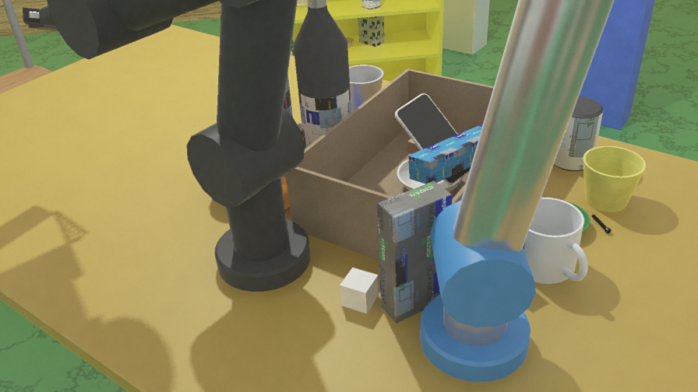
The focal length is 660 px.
> What is the depth value of the can at (579, 134)?
1096 mm
> Tell me if the cup at (608, 187) is beyond 600 mm from the camera. (Y/N)
Y
> Ranking the spot at pixel (572, 166) and the spot at pixel (200, 171) by distance from the camera, which comes out farther?
the spot at pixel (572, 166)
